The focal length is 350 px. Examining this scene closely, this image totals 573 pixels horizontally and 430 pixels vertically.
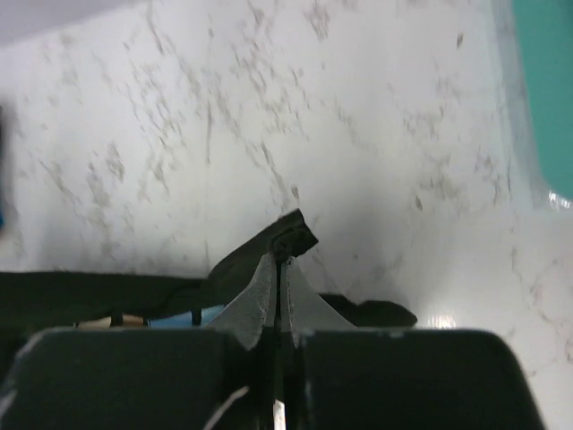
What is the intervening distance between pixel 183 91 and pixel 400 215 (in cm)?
31.9

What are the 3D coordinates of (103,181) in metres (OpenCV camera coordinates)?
(-0.251, -0.048, 0.481)

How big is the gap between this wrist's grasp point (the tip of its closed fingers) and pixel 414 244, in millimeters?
229

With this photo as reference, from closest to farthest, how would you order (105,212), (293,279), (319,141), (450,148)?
(293,279)
(450,148)
(319,141)
(105,212)

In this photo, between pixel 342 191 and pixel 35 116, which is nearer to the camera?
pixel 342 191

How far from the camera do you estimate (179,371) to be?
1.24 inches

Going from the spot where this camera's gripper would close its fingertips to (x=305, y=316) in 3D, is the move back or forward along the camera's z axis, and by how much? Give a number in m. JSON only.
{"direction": "back", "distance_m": 0.065}

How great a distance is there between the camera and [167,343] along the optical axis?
0.109ft

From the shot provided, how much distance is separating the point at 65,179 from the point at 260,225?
1.045 ft

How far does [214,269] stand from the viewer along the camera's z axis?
378 millimetres

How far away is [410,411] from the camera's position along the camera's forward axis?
0.029 metres

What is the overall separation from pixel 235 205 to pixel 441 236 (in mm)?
223

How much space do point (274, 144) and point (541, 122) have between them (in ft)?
0.831

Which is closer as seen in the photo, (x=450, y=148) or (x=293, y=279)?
(x=293, y=279)

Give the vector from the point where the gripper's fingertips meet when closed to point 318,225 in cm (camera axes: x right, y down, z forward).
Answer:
(3.7, -1.1, 22.3)

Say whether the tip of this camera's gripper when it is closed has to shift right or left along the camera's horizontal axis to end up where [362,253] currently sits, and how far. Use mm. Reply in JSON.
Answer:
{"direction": "right", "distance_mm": 80}

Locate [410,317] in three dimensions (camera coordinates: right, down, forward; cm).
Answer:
(11.7, 9.5, 32.5)

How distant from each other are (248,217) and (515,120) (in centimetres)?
28.5

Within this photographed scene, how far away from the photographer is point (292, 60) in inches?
16.38

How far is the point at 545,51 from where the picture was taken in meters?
0.291

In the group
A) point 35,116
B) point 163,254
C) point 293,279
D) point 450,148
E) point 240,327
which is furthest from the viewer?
point 35,116

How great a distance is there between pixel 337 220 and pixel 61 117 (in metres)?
0.457

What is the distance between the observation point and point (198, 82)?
0.456m

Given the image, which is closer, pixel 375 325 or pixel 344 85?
pixel 375 325

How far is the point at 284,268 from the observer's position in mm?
127

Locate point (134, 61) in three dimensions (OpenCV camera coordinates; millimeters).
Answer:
(-216, -222, 500)

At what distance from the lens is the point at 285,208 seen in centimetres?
38.8
